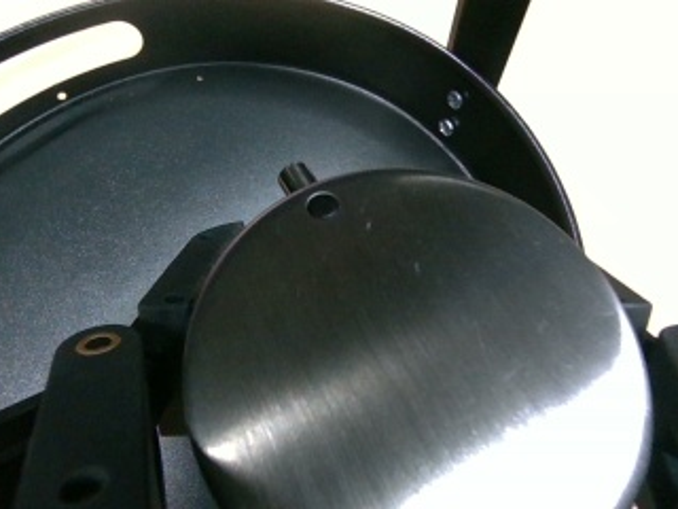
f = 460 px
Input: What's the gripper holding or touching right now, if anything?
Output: I can't tell if it's holding anything, since the round metal piece in front blocks the view between the fingers.
Input: closer one? pixel 429,147 / pixel 357,389
Output: pixel 357,389
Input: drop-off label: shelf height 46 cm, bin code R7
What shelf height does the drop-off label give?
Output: The label gives a shelf height of 46 cm.
Input: The round brushed-metal disc seen at 414,359: less than 85 mm from camera?
Output: yes
Input: Could you tell me how far apart the round brushed-metal disc seen at 414,359 and pixel 79,429 really are?
Output: 46 mm
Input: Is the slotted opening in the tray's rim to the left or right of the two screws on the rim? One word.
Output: Left
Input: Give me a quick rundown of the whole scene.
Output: A shiny round metal piece with a small hole near its edge fills the lower part of the view, with black gripper parts on both sides. Behind it is a dark round tray with a raised rim, a slotted opening and a couple of screws. The background outside the tray is bright and pale.
